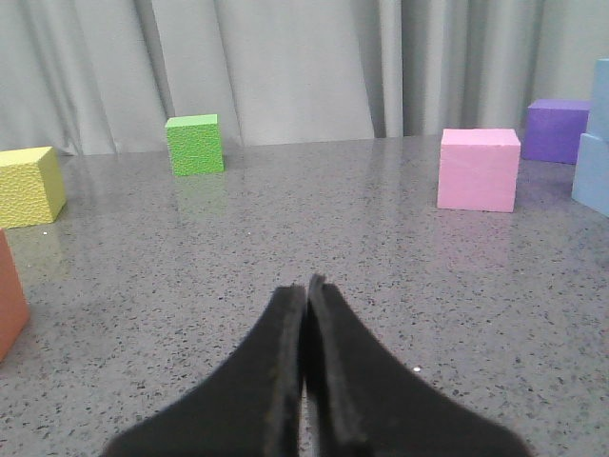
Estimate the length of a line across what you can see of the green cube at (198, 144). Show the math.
Actual span ≈ 5.9 cm
Endpoints: (168, 147), (220, 142)
Span in the image = sqrt((220 - 168)^2 + (147 - 142)^2) = 52 px
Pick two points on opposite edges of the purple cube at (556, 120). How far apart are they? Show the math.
Actual span ≈ 7.3 cm
Endpoints: (551, 161), (560, 99)
Span in the image = sqrt((560 - 551)^2 + (161 - 99)^2) = 63 px
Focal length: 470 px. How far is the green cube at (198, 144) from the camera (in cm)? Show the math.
Distance from the camera = focal length * actual span / span in the image = 470 * 5.9 / 52 = 53.3 cm
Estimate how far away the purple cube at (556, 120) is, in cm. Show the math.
Distance from the camera = focal length * actual span / span in the image = 470 * 7.3 / 63 = 54.5 cm
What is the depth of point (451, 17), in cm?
65.1
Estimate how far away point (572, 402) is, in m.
0.21
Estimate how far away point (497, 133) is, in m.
0.42
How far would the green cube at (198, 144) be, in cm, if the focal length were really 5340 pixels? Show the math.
Distance from the camera = focal length * actual span / span in the image = 5340 * 5.9 / 52 = 605.9 cm
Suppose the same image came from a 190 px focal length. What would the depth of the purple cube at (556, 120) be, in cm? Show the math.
Distance from the camera = focal length * actual span / span in the image = 190 * 7.3 / 63 = 22.0 cm
